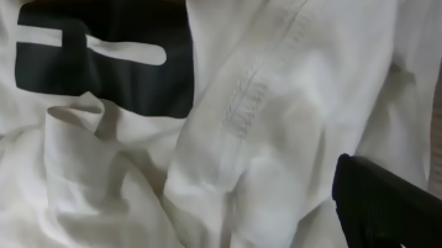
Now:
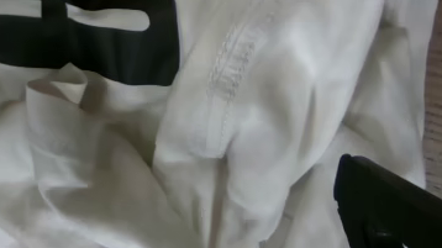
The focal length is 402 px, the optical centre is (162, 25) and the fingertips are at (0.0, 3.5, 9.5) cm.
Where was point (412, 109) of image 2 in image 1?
[419, 151]
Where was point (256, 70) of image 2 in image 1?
[268, 110]
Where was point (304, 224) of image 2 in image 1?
out of view
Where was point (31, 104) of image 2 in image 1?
[49, 130]
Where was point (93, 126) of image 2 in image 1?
[106, 154]
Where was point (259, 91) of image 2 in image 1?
[271, 131]
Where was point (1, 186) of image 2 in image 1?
[14, 212]
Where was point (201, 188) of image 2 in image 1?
[210, 221]
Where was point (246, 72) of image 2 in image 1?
[259, 111]
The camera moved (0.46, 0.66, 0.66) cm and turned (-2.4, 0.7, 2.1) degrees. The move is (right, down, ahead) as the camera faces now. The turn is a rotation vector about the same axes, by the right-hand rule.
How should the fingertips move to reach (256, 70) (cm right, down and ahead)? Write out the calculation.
In image 1: (268, 110)
Lens distortion: small
With the camera's turn undone = (268, 110) rotated by (2.4, -0.7, -2.1) degrees = (265, 89)
Shift in y = 89 - 70 = 19 px
Pixels from centre = 89 - 25 = 64 px
Depth = (focal length * move down - pixels from centre * move ahead) / shift = (402 * 0.66 - 64 * 0.66) / 19 = (265.32 - 42.24) / 19 = 223.08 / 19 = 11.7 cm
Right of the camera = (x - centre x) * depth / focal length = (256 - 162) * 11.7 / 402 = 2.7 cm
Down from the camera = (y - centre y) * depth / focal length = (70 - 25) * 11.7 / 402 = 1.3 cm
From the fingertips = (right, down, depth) - fingertips = (2.7, 1.3, 11.7) - (0.0, 3.5, 9.5) = (2.7, -2.2, 2.2) cm
Between the fingers? no
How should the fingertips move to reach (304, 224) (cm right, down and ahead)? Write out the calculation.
In image 1: out of view, so can't triangulate
Estimated depth ~ 14.4 cm
Right of the camera = (x - centre x) * depth / focal length = (304 - 162) * 14.4 / 402 = 5.1 cm
Down from the camera = (y - centre y) * depth / focal length = (224 - 25) * 14.4 / 402 = 7.1 cm
From the fingertips = (right, down, depth) - fingertips = (5.1, 7.1, 14.4) - (0.0, 3.5, 9.5) = (5.1, 3.6, 4.9) cm
Between the fingers? no
